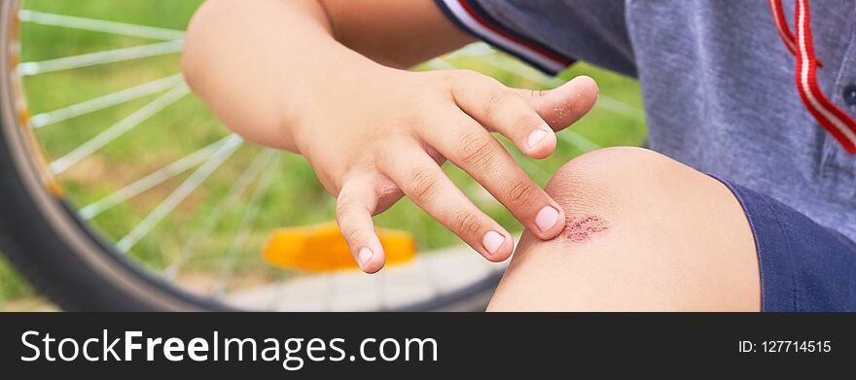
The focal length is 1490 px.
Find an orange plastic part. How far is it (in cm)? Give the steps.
Location: (330, 248)
Edge pixels: (264, 250), (415, 246)
Size in pixels = sqrt((415 - 264)^2 + (250 - 246)^2) = 151 px
True size: about 8.5 cm
Depth = focal length * true size / size in pixels = 1490 * 8.5 / 151 = 83.9 cm
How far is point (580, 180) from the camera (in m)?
0.377
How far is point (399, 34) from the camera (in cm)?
50.8
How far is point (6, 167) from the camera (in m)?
0.715
